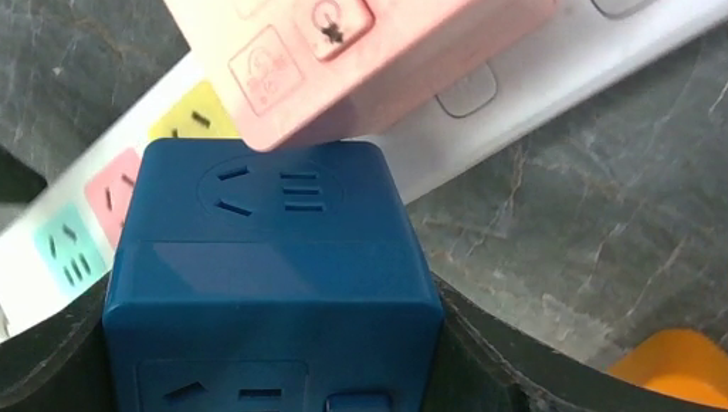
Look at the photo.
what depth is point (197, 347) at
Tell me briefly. I'd say 10.3 cm.
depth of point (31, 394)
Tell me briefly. Approximately 7.1 cm.
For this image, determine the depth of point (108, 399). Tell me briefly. 10.5 cm, roughly.
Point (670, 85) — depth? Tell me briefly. I'd estimate 17.1 cm.
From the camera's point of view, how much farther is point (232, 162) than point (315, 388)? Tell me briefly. Close to 2.4 cm.
